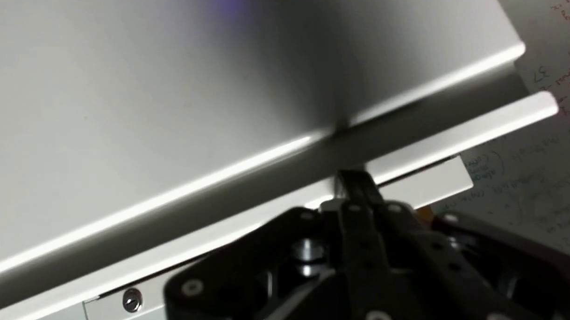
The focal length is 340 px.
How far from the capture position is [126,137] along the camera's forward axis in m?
0.224

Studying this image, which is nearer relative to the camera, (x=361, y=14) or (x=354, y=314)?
(x=354, y=314)

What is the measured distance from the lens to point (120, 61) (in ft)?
0.753

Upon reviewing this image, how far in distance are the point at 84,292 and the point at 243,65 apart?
15.9 centimetres

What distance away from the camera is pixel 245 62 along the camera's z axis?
0.710 ft

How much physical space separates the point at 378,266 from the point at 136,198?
0.177m

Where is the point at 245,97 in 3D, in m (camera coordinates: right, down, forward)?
(-0.024, -0.039, 0.214)

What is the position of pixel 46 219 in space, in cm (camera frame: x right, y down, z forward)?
(-15.8, 3.9, 22.8)

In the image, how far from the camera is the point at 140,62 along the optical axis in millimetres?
227

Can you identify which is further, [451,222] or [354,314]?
[451,222]

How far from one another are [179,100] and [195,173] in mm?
49

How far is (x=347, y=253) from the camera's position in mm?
94

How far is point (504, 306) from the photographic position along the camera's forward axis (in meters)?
0.072

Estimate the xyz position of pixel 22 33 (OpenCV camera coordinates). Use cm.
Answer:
(-18.4, -8.9, 24.2)

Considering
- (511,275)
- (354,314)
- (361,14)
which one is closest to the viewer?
(354,314)

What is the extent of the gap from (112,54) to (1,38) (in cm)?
8.8

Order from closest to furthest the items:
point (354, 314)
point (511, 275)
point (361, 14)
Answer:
point (354, 314) < point (511, 275) < point (361, 14)

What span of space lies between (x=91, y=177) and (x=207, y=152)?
0.081m

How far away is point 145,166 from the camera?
0.220 meters

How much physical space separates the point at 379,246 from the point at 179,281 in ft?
0.181

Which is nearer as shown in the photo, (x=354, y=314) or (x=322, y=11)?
(x=354, y=314)

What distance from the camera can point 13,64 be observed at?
0.242 metres

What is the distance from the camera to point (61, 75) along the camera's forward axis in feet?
0.772
